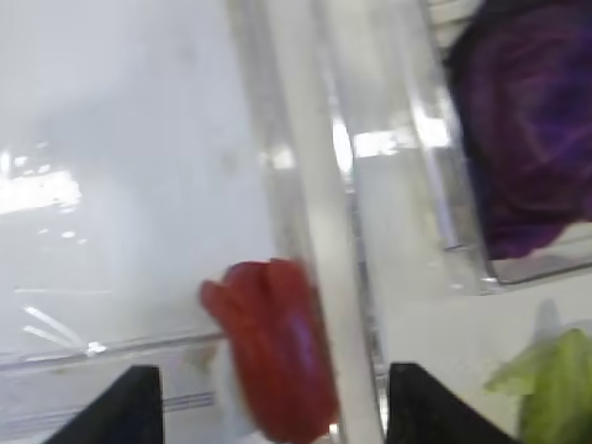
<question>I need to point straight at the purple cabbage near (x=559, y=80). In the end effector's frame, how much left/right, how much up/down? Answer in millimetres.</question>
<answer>right: 120; up: 50</answer>
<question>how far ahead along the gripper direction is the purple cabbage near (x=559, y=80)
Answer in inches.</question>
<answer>6.3</answer>
